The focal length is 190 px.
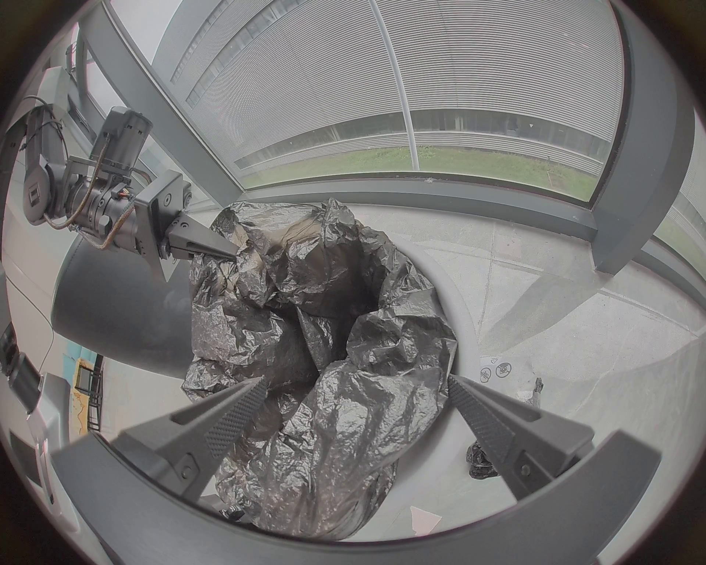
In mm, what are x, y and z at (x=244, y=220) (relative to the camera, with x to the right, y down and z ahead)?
(-87, -50, 137)

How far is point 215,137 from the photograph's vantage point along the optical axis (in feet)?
1.883

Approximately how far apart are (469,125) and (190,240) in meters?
0.512

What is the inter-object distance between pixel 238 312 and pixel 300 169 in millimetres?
645

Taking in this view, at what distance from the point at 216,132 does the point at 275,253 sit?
0.882 m

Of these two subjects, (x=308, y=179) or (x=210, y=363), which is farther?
(x=308, y=179)

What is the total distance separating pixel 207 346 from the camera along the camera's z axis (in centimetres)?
13.2

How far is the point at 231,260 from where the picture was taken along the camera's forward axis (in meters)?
0.153

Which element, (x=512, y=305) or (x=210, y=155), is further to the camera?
(x=210, y=155)

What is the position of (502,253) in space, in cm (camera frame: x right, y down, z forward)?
(30.5, -5.9, 32.4)

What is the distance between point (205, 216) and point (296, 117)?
3.423 feet

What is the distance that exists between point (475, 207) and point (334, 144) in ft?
1.370

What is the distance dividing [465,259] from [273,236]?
1.187 ft

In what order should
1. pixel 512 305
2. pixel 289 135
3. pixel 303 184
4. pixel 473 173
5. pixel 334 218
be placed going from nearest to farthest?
pixel 334 218
pixel 512 305
pixel 473 173
pixel 289 135
pixel 303 184

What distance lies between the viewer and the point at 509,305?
279mm

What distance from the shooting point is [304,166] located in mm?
593

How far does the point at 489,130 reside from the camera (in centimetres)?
27.6

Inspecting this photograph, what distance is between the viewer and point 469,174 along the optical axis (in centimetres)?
38.7

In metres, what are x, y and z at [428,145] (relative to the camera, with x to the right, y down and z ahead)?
(0.182, -0.330, 0.376)

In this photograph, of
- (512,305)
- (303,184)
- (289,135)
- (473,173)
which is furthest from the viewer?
(303,184)

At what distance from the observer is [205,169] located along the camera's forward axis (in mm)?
642

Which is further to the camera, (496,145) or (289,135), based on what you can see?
(289,135)

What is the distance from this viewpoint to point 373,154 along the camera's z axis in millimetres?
462
